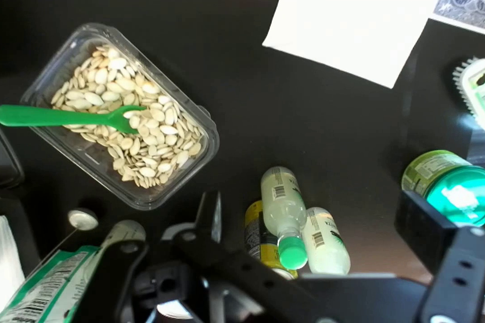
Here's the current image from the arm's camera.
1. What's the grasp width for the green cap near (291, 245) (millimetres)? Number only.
23
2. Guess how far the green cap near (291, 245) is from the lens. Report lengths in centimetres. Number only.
29.6
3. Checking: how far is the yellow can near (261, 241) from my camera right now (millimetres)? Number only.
370
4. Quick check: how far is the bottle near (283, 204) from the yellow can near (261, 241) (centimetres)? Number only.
5.4
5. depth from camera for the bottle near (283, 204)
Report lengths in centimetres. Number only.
34.9
